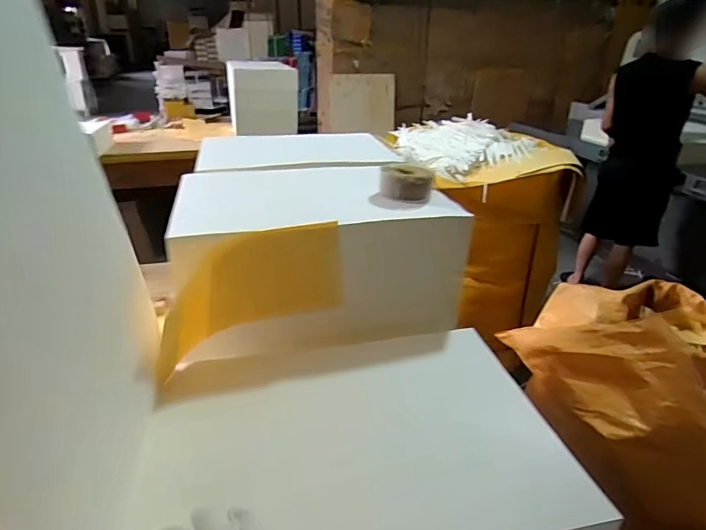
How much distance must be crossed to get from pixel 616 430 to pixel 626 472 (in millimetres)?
187

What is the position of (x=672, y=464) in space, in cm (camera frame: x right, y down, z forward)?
(71.4, 44.5, 101.5)

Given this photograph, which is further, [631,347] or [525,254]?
[525,254]

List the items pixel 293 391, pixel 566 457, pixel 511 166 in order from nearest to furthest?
pixel 566 457, pixel 293 391, pixel 511 166

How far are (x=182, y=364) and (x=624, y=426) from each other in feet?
3.094

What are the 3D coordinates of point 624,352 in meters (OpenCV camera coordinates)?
(0.646, 0.207, 1.081)

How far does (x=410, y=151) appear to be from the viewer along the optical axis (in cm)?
210.6

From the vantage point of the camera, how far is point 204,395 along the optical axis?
530 millimetres

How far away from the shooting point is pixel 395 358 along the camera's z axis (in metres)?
0.573

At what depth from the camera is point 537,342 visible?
1.295 m

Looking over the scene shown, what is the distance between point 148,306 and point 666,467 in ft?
3.778

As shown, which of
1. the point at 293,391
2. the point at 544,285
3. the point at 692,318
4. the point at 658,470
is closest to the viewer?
the point at 293,391

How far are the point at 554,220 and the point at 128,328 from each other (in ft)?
6.086

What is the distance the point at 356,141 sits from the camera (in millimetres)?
976

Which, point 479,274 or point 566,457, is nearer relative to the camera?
point 566,457

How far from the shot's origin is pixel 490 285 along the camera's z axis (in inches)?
75.06

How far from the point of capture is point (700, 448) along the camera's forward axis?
0.964 m

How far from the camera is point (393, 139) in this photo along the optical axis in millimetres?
2353

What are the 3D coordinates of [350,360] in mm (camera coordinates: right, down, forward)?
(-3, 123, 589)

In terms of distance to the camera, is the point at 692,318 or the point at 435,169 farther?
the point at 435,169

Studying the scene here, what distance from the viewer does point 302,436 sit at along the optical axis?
54.4 cm

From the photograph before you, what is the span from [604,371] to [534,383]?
263 millimetres

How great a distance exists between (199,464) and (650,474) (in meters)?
1.057
